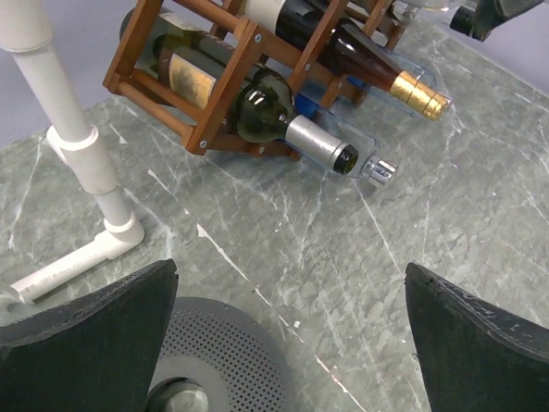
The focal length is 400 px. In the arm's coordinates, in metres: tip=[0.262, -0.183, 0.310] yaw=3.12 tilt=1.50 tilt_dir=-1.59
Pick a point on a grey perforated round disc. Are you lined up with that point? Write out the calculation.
Grey perforated round disc: pixel (220, 371)
Spot straight below the gripper: (281, 400)
Offset right in the picture ≈ -0.053 m
Offset up in the picture ≈ 0.022 m
Picture right, in the arm's axes = (cos(yaw), sin(yaw)) = (cos(3.12), sin(3.12)) = (-1.000, 0.022)
Picture up, in the arm's axes = (-sin(yaw), cos(yaw)) = (-0.022, -1.000)
Move = offset right × picture right + offset up × picture up = -0.053 × (-1.000, 0.022) + 0.022 × (-0.022, -1.000) = (0.053, -0.023) m
Goal = tip + move = (0.262, -0.183) + (0.053, -0.023) = (0.315, -0.206) m
Length of the move = √(0.053² + (-0.023)²) = 0.058 m
Lined up (within 0.02 m)? 0.058 ≥ 0.02, so no
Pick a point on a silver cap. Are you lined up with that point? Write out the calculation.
Silver cap: pixel (314, 141)
Spot straight below the gripper: (281, 400)
Offset right in the picture ≈ 0.020 m
Offset up in the picture ≈ 0.206 m
Picture right, in the arm's axes = (cos(yaw), sin(yaw)) = (cos(3.12), sin(3.12)) = (-1.000, 0.022)
Picture up, in the arm's axes = (-sin(yaw), cos(yaw)) = (-0.022, -1.000)
Move = offset right × picture right + offset up × picture up = 0.020 × (-1.000, 0.022) + 0.206 × (-0.022, -1.000) = (-0.025, -0.206) m
Goal = tip + move = (0.262, -0.183) + (-0.025, -0.206) = (0.237, -0.389) m
Length of the move = √((-0.025)² + (-0.206)²) = 0.208 m
Lined up (within 0.02 m)? 0.208 ≥ 0.02, so no
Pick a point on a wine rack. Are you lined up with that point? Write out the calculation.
Wine rack: pixel (220, 93)
Spot straight below the gripper: (281, 400)
Offset right in the picture ≈ -0.065 m
Offset up in the picture ≈ 0.219 m
Picture right, in the arm's axes = (cos(yaw), sin(yaw)) = (cos(3.12), sin(3.12)) = (-1.000, 0.022)
Picture up, in the arm's axes = (-sin(yaw), cos(yaw)) = (-0.022, -1.000)
Move = offset right × picture right + offset up × picture up = -0.065 × (-1.000, 0.022) + 0.219 × (-0.022, -1.000) = (0.060, -0.220) m
Goal = tip + move = (0.262, -0.183) + (0.060, -0.220) = (0.322, -0.403) m
Length of the move = √(0.060² + (-0.220)²) = 0.228 m
Lined up (within 0.02 m)? 0.228 ≥ 0.02, so no
